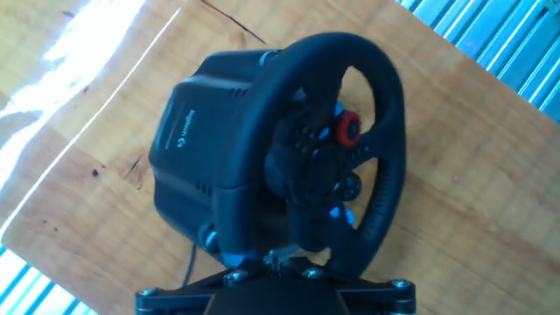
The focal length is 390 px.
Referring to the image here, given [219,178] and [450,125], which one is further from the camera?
[450,125]

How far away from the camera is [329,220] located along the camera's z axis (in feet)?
1.355

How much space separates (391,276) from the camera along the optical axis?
558mm

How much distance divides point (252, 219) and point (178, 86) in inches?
9.99

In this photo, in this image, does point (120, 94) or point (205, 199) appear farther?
point (120, 94)

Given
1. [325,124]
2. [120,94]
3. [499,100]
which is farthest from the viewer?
[499,100]

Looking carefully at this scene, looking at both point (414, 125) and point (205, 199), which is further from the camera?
point (414, 125)

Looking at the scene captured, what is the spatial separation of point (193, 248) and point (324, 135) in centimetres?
27.5

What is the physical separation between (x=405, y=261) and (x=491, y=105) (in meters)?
0.260

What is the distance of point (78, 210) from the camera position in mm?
533

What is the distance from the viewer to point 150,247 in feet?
1.764

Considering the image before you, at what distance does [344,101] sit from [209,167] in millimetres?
243

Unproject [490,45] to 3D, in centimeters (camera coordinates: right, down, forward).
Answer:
(30.9, -16.1, 59.1)

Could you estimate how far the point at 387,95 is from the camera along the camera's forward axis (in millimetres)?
427

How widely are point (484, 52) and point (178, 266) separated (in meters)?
0.537

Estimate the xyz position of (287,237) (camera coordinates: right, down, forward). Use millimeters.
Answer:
(5, 88, 416)

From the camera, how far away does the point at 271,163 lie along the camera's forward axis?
394mm

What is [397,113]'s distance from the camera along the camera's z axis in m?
0.438

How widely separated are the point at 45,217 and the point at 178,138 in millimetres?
232

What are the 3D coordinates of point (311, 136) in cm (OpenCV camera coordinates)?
(2.7, -1.6, 35.7)

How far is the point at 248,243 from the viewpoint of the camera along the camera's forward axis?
0.303m

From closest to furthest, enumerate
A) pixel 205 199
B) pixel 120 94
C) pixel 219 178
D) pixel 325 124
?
1. pixel 219 178
2. pixel 325 124
3. pixel 205 199
4. pixel 120 94

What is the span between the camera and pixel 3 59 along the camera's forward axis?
535 mm
